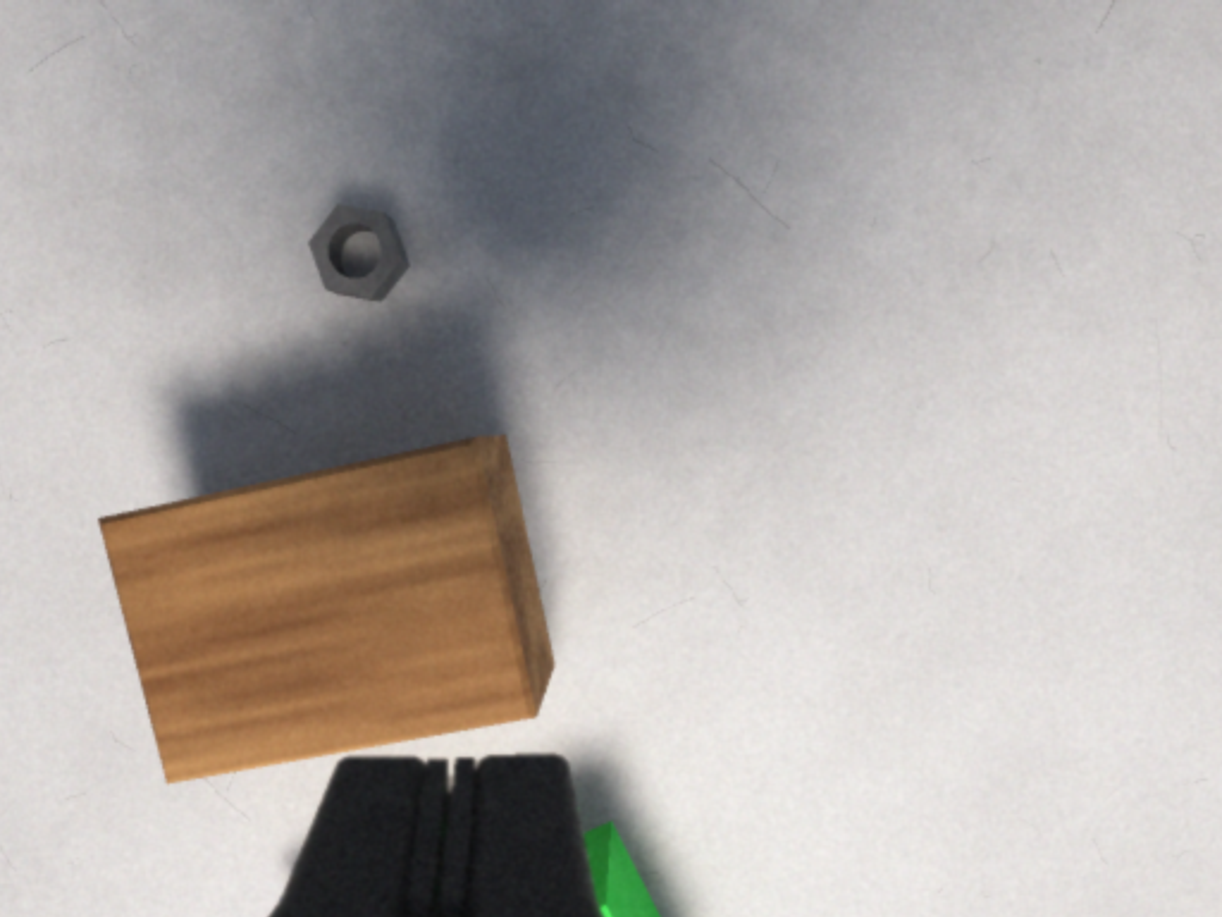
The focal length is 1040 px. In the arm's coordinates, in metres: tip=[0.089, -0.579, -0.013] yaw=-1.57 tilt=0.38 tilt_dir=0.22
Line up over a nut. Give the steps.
Nut: pixel (332, 247)
Where the gripper would land: (521, 667)
Gap right in the picture ≈ -0.040 m
Gap up in the picture ≈ 0.076 m
Picture right, in the arm's axes = (cos(yaw), sin(yaw)) = (cos(-1.57), sin(-1.57)) = (0.001, -1.000)
Picture up, in the arm's axes = (-sin(yaw), cos(yaw)) = (1.000, 0.001)
Move = gap right · picture right + gap up · picture up = -0.040 · (0.001, -1.000) + 0.076 · (1.000, 0.001) = (0.076, 0.040) m
Target = tip + move = (0.089, -0.579) + (0.076, 0.040) = (0.165, -0.539) m
Distance to move = √(0.076² + 0.040²) = 0.086 m
Lined up before the move (within 0.02 m)? 0.086 ≥ 0.02, so no
